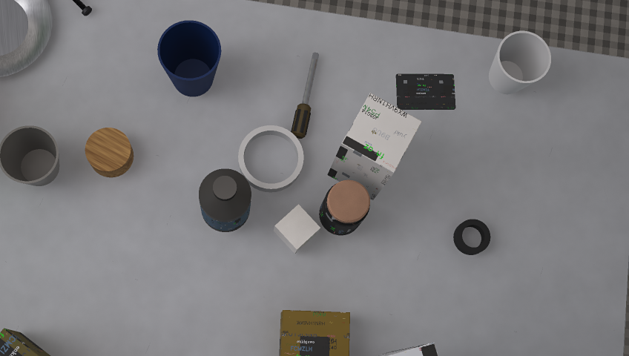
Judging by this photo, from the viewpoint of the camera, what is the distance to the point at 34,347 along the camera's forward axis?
4.054 feet

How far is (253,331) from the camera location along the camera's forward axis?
1.312m

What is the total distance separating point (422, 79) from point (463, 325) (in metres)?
0.359

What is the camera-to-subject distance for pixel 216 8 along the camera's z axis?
1404mm

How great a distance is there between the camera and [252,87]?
1.384 metres

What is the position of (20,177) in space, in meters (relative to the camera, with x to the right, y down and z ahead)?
(-0.396, -0.001, 1.300)

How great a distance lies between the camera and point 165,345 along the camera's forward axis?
129.8 cm

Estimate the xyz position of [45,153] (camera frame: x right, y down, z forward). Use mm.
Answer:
(-372, -33, 1335)

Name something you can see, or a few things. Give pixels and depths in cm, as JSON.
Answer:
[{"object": "cube", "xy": [296, 228], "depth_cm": 130.1}, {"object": "cup", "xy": [30, 156], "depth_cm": 133.3}]

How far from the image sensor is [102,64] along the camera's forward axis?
137.3 cm

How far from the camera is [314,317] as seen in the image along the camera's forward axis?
1.268 metres

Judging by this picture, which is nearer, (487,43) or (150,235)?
(150,235)

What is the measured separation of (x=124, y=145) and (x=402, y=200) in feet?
1.294

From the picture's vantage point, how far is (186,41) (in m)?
1.328

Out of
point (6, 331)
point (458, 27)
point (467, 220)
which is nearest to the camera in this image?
point (6, 331)

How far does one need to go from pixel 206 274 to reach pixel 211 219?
0.098 metres

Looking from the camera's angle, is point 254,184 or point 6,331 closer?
point 6,331

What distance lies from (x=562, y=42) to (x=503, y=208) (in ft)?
3.059
